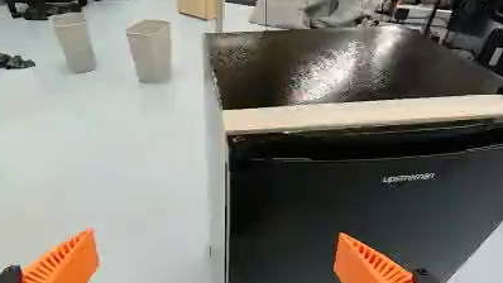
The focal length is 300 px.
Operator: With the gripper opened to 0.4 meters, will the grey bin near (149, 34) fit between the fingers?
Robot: yes
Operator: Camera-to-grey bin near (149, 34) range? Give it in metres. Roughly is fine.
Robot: 2.0 meters
